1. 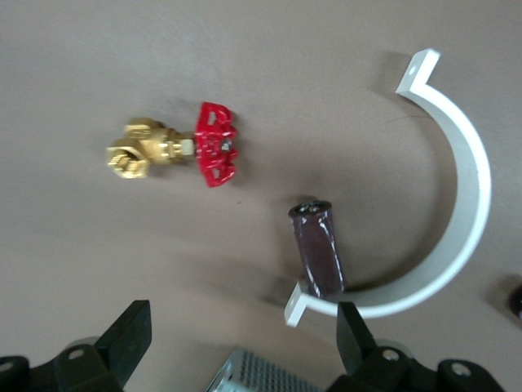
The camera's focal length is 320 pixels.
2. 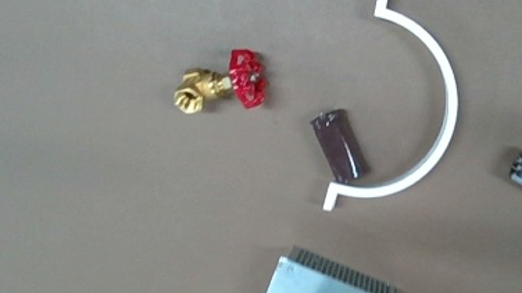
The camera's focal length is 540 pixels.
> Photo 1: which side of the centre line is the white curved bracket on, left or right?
right
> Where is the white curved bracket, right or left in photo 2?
right
